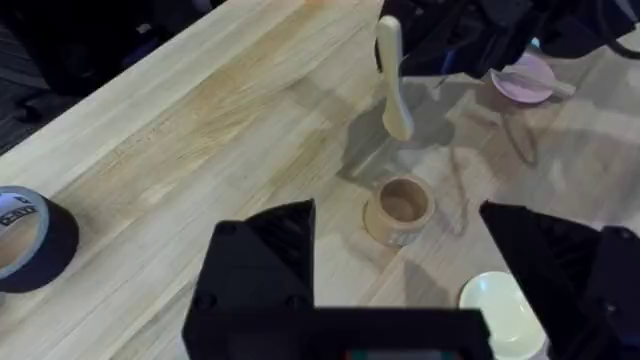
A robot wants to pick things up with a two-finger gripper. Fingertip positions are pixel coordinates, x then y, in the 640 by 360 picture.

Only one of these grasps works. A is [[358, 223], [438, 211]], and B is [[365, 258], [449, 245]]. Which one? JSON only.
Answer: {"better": "A", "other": "slips"}

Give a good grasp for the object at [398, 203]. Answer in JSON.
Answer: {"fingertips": [[362, 193], [432, 233]]}

